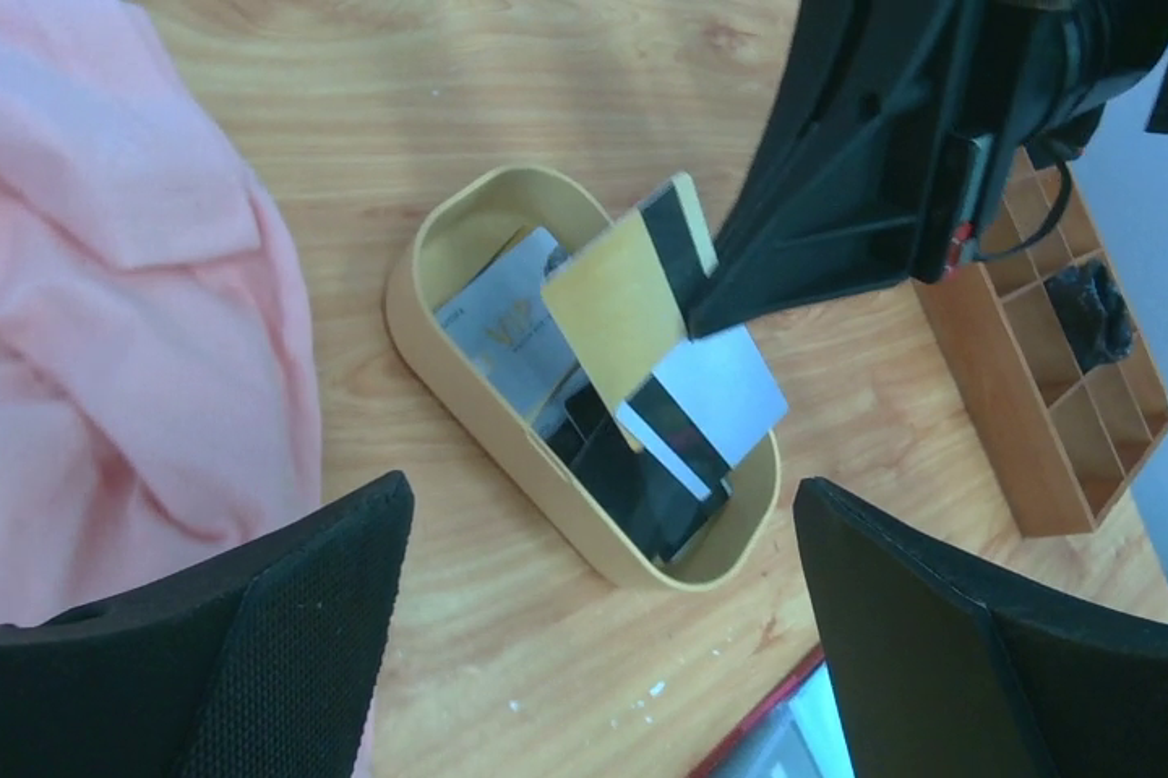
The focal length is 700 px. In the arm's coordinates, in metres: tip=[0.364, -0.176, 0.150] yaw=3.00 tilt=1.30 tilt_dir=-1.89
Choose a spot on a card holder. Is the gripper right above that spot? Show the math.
Card holder: pixel (518, 198)
Going straight down, the gripper lands at: (397, 558)
Error right in the picture ≈ 0.025 m
Error up in the picture ≈ 0.153 m
Picture right, in the arm's axes = (cos(yaw), sin(yaw)) = (cos(3.00), sin(3.00)) = (-0.990, 0.141)
Picture up, in the arm's axes = (-sin(yaw), cos(yaw)) = (-0.141, -0.990)
Move = error right × picture right + error up × picture up = 0.025 × (-0.990, 0.141) + 0.153 × (-0.141, -0.990) = (-0.046, -0.148) m
Target = tip + move = (0.364, -0.176) + (-0.046, -0.148) = (0.318, -0.324) m
Distance to move = √((-0.046)² + (-0.148)²) = 0.155 m
Lined up (within 0.02 m)? 0.155 ≥ 0.02, so no
